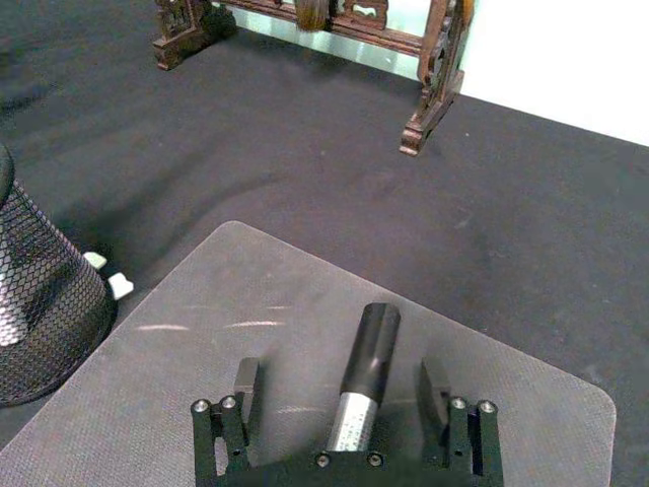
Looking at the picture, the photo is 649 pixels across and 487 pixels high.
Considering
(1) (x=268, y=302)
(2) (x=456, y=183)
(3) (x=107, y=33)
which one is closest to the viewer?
(1) (x=268, y=302)

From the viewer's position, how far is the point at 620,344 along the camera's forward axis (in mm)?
199

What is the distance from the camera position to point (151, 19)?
1.484 feet

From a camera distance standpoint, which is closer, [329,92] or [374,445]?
[374,445]

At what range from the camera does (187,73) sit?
1.230 feet

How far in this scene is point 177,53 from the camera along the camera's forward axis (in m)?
0.380

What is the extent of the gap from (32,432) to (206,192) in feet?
0.532

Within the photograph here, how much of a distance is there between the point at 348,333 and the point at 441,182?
0.435ft

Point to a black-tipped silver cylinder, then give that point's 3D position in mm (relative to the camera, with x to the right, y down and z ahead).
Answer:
(371,350), at (22, 48, 179)

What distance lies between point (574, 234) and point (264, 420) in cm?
21.0

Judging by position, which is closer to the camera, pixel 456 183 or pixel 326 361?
pixel 326 361

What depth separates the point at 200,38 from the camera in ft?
1.291

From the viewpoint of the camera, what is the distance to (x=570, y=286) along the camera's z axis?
0.723 feet

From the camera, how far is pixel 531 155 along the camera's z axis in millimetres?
290

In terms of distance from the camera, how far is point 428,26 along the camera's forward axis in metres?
0.263

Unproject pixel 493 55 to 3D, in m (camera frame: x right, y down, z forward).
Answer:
(0.135, -0.149, 0.313)

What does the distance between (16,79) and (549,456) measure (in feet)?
1.623

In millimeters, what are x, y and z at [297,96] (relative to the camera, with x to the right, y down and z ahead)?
(-21, -128, 347)
